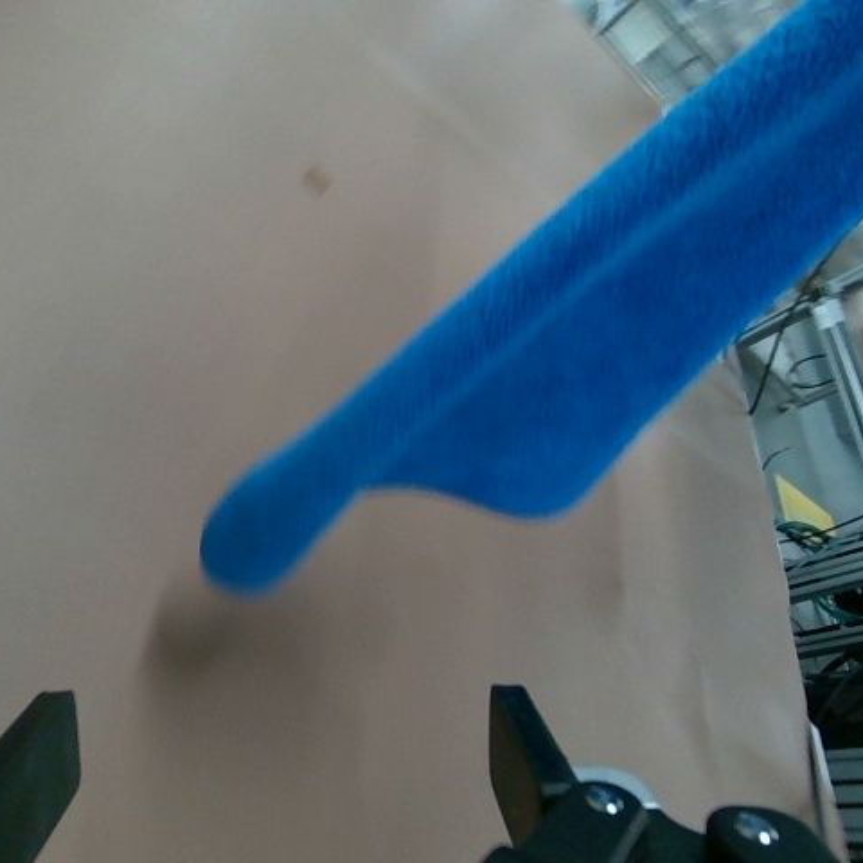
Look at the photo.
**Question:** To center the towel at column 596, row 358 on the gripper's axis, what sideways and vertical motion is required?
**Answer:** right 11 centimetres, up 8 centimetres

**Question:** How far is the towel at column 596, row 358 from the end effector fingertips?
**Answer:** roughly 18 centimetres

